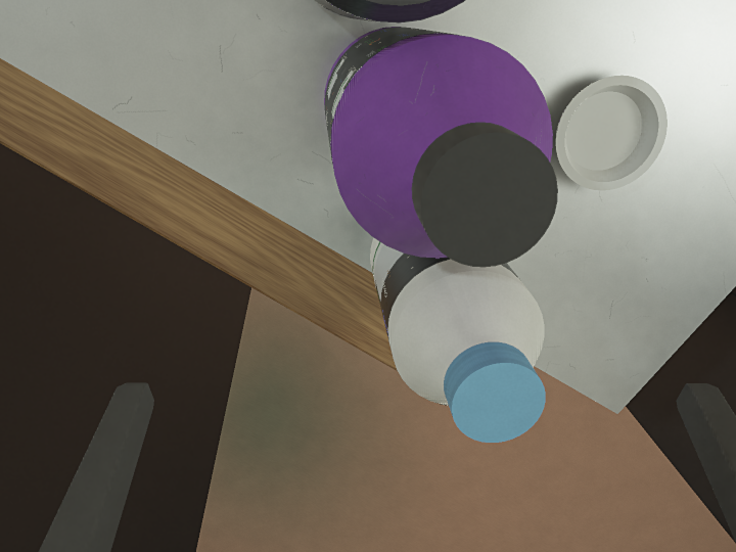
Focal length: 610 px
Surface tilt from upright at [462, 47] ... 31°
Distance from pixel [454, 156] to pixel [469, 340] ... 89 mm
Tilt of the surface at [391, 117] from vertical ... 31°
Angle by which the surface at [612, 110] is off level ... 0°
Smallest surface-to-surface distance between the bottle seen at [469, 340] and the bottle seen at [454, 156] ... 16 mm
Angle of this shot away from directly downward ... 24°
